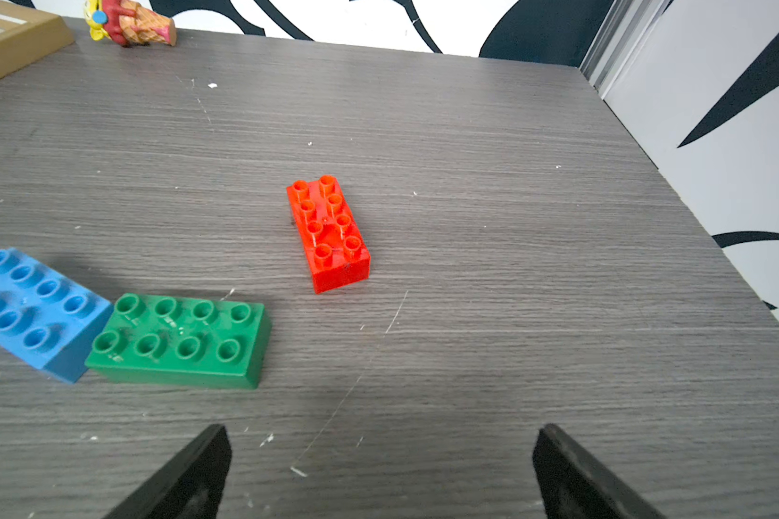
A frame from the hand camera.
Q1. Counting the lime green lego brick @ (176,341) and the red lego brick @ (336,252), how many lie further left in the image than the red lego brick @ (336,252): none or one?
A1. one

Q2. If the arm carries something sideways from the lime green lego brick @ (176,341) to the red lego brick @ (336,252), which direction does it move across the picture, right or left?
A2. right

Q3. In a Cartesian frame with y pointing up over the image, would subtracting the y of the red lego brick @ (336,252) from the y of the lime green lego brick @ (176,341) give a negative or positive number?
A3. negative

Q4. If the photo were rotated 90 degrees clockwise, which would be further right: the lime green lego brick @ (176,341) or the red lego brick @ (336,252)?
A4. the red lego brick

